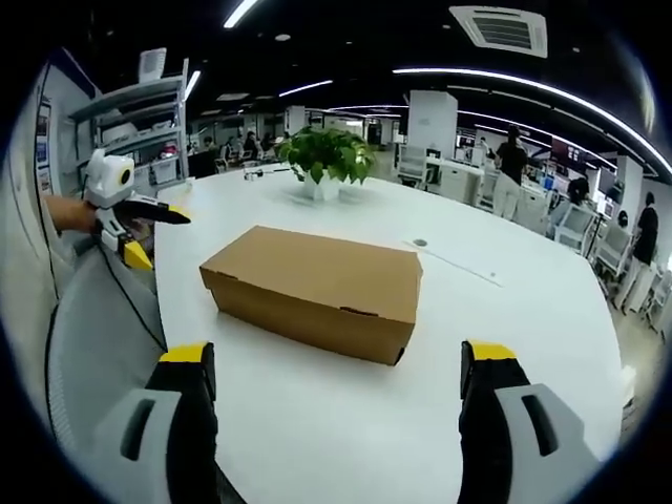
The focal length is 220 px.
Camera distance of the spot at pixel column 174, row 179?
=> 178.6 cm
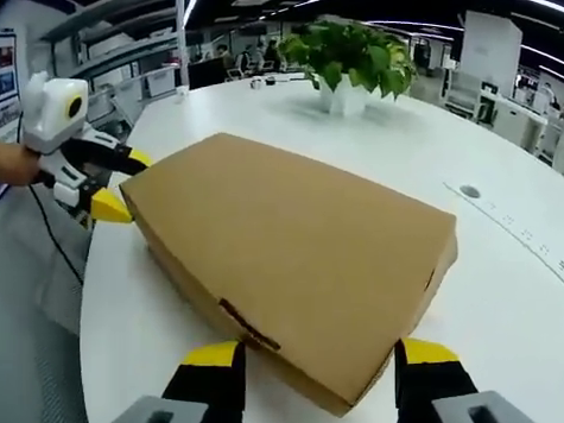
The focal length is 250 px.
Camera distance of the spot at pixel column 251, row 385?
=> 15.7 cm
